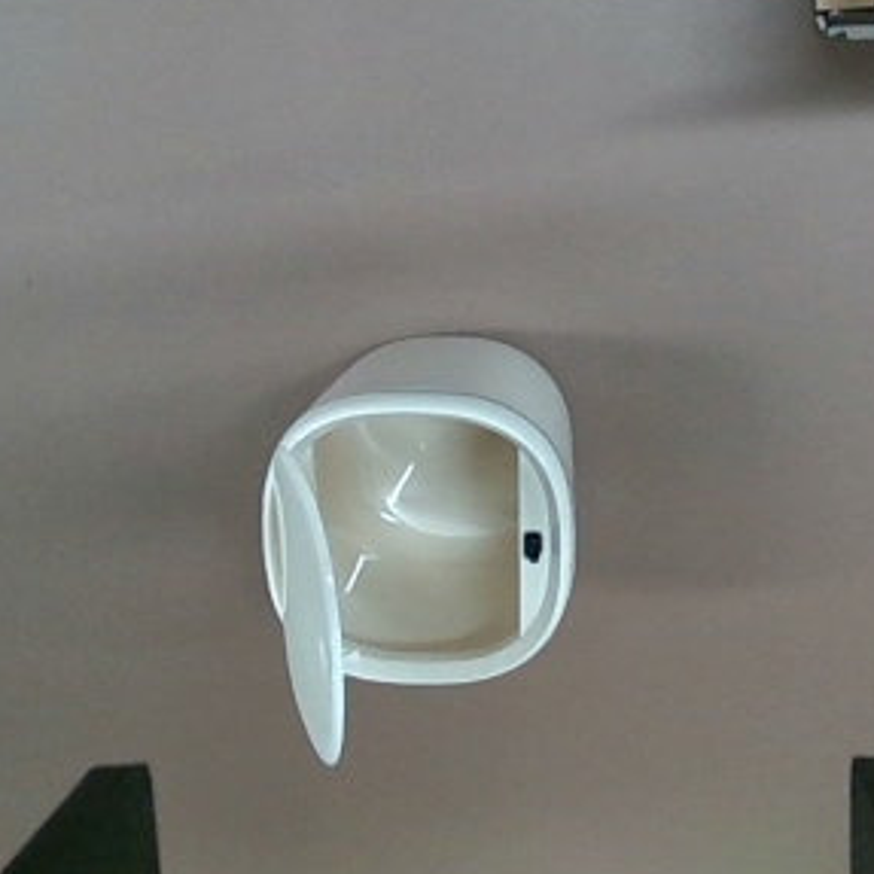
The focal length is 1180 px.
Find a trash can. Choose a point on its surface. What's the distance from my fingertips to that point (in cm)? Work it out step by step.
Where the fingertips would meet: at (515, 750), depth ~ 15.5 cm
Trash can: at (424, 488), depth ~ 63.6 cm
Forward = object depth - fingertip depth = 63.6 - 15.5 = 48.1 cm
Right of the fingertips ~ -7.9 cm
Down from the fingertips ~ 2.4 cm
Total distance = sqrt(forward**2 + right**2 + down**2) = sqrt(48.1**2 + (-7.9)**2 + 2.4**2) = 48.8 cm
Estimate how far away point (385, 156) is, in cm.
59.6
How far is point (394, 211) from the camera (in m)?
0.603
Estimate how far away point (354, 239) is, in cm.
60.7
